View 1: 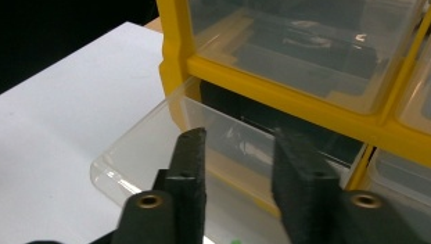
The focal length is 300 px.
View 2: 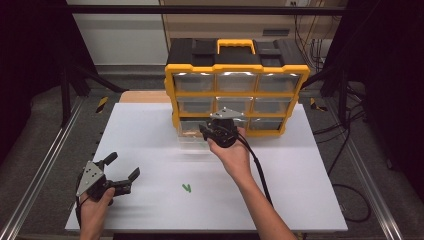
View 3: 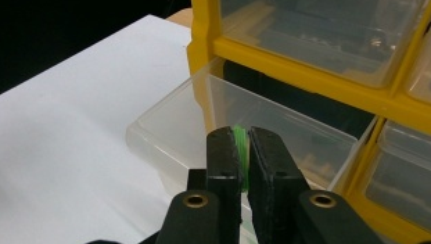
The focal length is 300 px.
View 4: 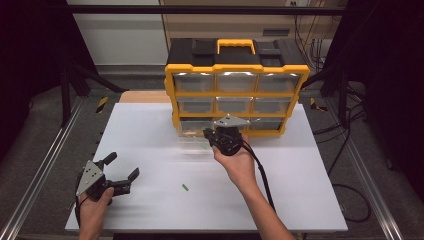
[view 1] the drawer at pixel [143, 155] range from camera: 17.9 cm
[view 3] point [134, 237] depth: 24.1 cm
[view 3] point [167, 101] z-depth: 19.9 cm
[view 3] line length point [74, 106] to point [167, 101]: 22.3 cm
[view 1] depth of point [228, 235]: 23.2 cm
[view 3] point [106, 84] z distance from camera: 39.8 cm
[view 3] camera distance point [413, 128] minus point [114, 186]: -12.5 cm
